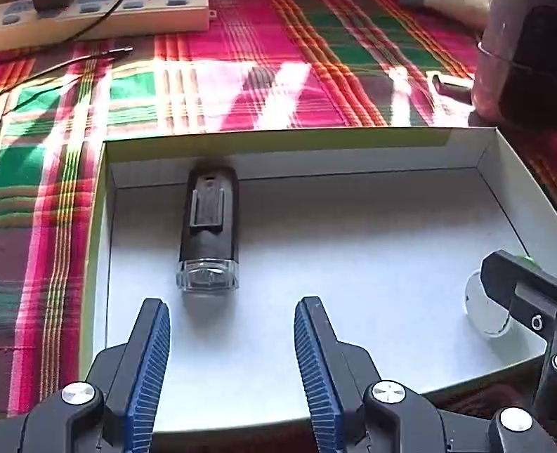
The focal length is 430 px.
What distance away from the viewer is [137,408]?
0.077 meters

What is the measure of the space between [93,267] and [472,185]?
9.05 inches

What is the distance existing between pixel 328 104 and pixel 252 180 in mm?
102

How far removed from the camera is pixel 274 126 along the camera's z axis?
0.913ft

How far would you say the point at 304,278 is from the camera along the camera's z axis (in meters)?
0.207

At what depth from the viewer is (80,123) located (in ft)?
0.864

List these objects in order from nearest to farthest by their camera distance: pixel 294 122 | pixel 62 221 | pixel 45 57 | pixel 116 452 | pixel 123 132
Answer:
pixel 116 452
pixel 62 221
pixel 123 132
pixel 294 122
pixel 45 57

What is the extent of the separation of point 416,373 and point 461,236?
0.300ft

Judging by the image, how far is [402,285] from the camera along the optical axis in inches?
8.31

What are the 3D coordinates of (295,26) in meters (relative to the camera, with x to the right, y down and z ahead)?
(0.020, -0.194, 0.391)

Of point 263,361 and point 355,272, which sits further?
point 355,272

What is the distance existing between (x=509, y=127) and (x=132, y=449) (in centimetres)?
35.1

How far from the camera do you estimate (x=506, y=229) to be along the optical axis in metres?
0.243

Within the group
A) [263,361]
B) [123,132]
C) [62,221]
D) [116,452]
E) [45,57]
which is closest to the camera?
[116,452]

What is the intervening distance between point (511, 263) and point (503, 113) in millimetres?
210

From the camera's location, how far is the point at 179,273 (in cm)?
18.2

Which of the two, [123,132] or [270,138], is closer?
[270,138]

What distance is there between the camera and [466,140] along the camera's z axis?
0.254m

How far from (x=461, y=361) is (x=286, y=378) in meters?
0.085

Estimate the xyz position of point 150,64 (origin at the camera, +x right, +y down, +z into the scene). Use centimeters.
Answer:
(-9.9, -12.7, 31.3)

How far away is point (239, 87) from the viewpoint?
0.999 ft

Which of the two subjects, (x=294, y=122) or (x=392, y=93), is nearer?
(x=294, y=122)

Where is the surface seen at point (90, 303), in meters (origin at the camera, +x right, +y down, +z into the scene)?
(-0.071, 0.031, 0.154)
